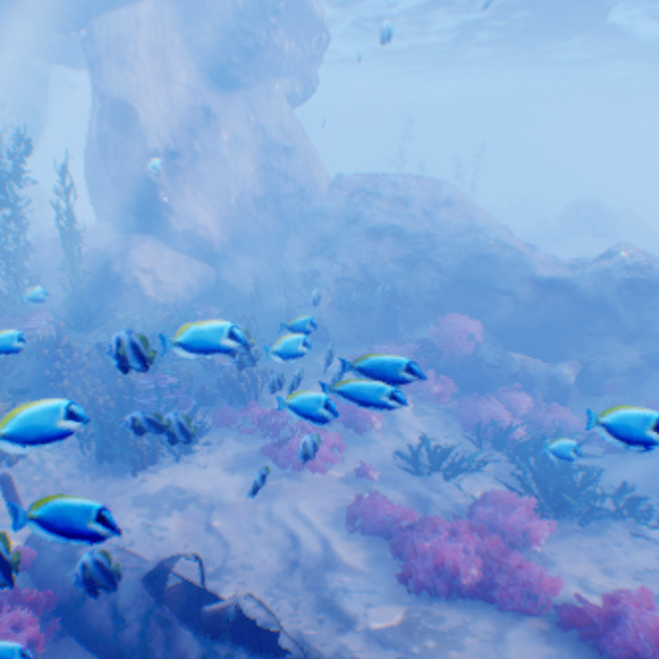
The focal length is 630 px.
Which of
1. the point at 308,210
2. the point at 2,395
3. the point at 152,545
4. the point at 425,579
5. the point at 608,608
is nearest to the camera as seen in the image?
the point at 608,608

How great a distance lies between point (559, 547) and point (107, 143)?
17582mm

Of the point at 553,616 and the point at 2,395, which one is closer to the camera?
the point at 553,616

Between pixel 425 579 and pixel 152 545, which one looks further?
pixel 152 545

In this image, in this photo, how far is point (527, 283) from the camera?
1735 cm

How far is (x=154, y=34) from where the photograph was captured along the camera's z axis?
21199mm

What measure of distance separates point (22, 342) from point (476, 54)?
1589 inches

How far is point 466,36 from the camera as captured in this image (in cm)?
3572

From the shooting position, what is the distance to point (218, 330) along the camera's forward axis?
642 centimetres

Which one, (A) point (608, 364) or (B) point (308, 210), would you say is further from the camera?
(B) point (308, 210)

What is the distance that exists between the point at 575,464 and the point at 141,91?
1644cm

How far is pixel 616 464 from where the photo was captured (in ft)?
45.4

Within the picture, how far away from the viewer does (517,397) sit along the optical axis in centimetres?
1528

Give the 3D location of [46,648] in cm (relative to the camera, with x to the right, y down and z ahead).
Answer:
(-333, 375, 698)

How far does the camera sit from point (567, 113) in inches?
2972

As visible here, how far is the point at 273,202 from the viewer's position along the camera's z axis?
23.7 m

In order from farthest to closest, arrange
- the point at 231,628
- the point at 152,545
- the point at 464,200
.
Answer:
1. the point at 464,200
2. the point at 152,545
3. the point at 231,628

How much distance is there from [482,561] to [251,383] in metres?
7.98

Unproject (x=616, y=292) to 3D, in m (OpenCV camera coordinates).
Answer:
(7.35, -0.87, 16.94)

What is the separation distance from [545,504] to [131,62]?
1768 centimetres

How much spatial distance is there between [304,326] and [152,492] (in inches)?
196

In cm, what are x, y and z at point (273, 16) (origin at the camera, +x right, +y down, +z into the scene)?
(-210, -1105, 2319)

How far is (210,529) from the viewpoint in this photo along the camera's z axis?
10.2 m
